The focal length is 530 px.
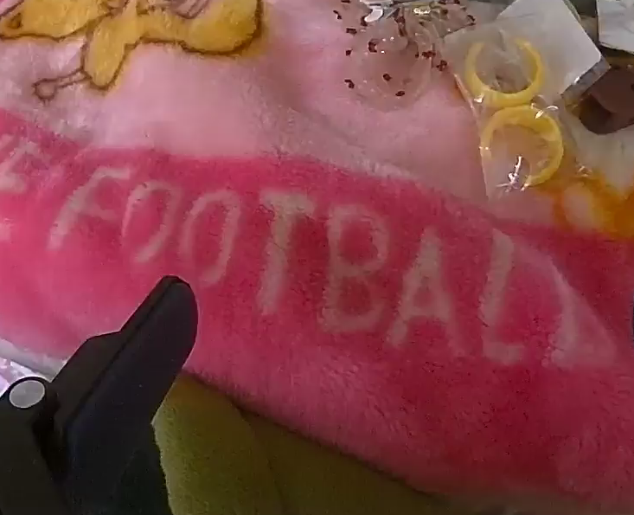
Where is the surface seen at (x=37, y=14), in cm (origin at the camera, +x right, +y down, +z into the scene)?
(-19.6, -14.8, 29.8)

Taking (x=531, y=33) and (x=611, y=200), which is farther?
(x=531, y=33)

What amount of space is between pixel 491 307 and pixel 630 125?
122 mm

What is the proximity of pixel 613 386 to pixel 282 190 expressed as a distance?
148mm

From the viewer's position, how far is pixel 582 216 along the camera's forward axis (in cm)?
20.3

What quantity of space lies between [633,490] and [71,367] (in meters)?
0.19

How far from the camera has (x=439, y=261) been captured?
0.633 ft

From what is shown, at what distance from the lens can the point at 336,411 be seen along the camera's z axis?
0.615 ft

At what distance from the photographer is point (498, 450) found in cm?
17.5

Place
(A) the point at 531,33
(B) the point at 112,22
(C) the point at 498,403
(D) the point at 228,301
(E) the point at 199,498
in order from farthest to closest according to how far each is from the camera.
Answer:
(B) the point at 112,22
(A) the point at 531,33
(D) the point at 228,301
(C) the point at 498,403
(E) the point at 199,498

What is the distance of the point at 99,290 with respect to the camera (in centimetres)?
20.9

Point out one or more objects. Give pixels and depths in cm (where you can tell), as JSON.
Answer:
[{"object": "pink bear blanket", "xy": [153, 150], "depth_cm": 24.0}, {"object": "clear beaded bag", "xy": [391, 46]}]

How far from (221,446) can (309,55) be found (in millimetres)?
189

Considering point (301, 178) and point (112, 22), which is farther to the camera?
point (112, 22)

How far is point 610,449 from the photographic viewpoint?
0.17 meters

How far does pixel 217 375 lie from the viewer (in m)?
0.20

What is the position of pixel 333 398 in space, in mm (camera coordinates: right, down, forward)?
(5, 51, 188)

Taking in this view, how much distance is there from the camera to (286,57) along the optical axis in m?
0.26
